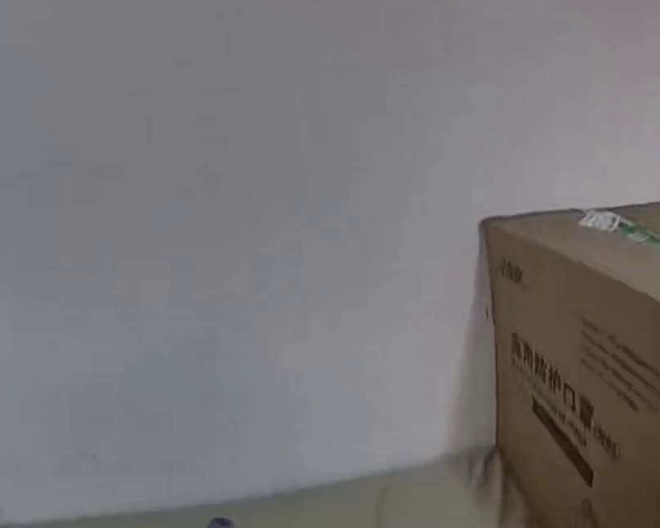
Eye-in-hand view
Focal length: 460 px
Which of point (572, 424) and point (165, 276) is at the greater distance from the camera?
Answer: Point (165, 276), I'd say.
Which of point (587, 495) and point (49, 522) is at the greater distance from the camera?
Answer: Point (49, 522), I'd say.
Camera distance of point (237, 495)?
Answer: It's about 95.2 cm away.
